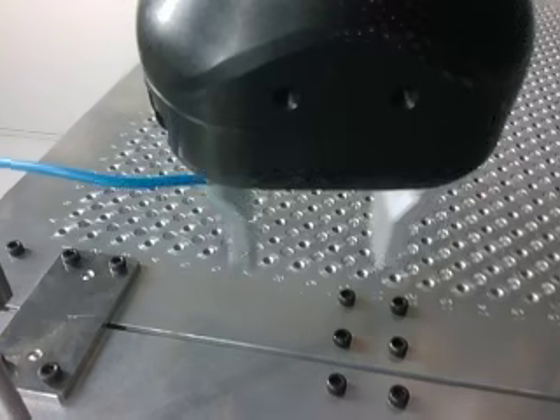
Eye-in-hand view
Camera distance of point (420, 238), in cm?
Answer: Around 35.9 cm.
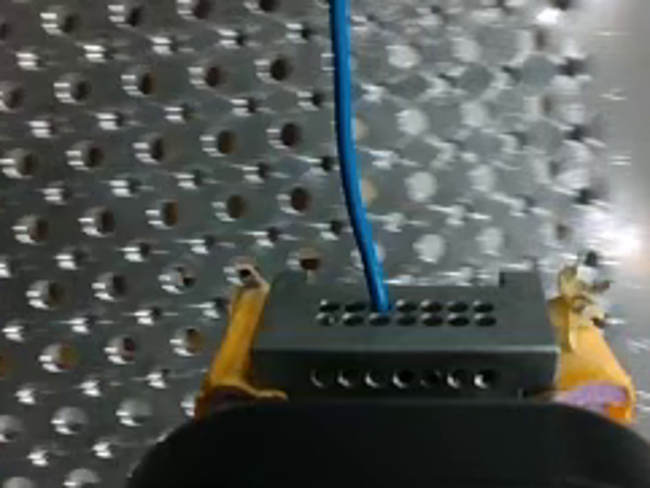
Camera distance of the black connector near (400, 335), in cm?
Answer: Around 11.1 cm.
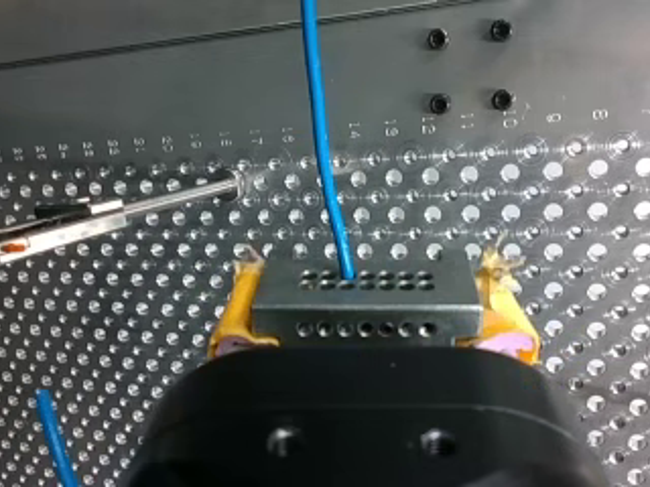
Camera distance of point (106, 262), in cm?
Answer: Around 41.4 cm.
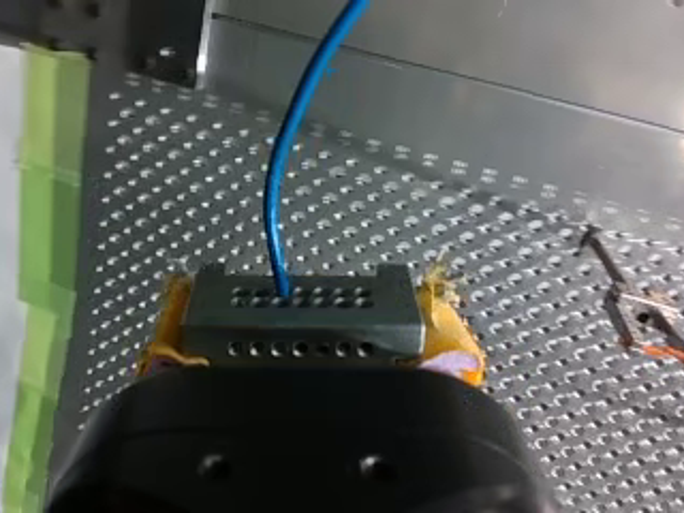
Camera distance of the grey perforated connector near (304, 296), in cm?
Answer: Around 11.7 cm.
